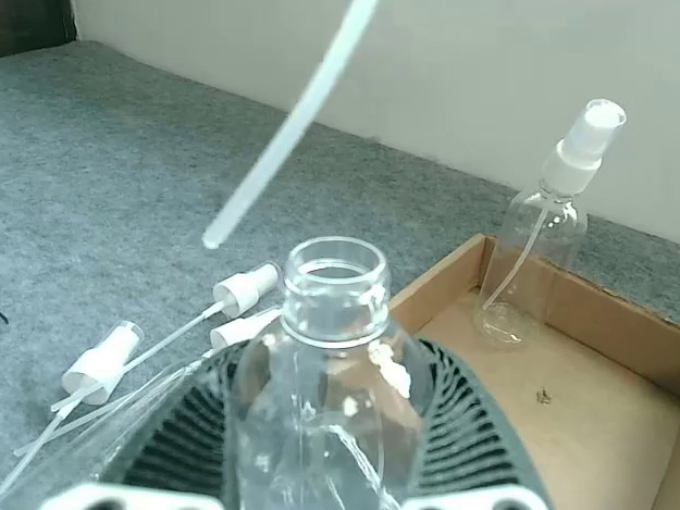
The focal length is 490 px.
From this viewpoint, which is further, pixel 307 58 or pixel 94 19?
pixel 94 19

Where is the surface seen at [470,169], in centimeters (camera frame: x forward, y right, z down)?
(46.9, 12.6, -8.3)

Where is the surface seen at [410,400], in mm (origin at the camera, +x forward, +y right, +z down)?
(100, 14, 30)

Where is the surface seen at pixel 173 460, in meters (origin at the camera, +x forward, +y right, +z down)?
(0.083, -0.028, 0.034)

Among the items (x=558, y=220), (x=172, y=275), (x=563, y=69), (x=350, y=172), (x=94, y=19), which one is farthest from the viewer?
(x=94, y=19)

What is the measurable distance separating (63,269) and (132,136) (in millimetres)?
195

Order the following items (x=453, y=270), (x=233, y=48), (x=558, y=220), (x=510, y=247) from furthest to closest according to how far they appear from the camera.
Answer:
(x=233, y=48) > (x=453, y=270) > (x=510, y=247) > (x=558, y=220)

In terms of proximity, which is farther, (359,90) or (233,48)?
(233,48)

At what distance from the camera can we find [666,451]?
0.795 ft

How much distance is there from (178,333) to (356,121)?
31.7 cm

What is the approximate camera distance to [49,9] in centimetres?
62.1

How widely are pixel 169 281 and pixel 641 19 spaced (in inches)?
14.79

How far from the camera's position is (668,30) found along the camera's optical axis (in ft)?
1.117

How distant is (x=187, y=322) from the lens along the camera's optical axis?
0.288m

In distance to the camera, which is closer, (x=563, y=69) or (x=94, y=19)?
(x=563, y=69)

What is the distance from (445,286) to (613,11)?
24.5 cm

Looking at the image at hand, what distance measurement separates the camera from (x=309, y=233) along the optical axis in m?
0.367

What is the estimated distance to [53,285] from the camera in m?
0.304

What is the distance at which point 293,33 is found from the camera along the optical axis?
49.8cm

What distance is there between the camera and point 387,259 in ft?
1.155

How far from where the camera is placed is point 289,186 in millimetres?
420

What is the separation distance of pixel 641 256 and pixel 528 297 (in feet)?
0.551

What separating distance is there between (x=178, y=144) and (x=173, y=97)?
11.5cm
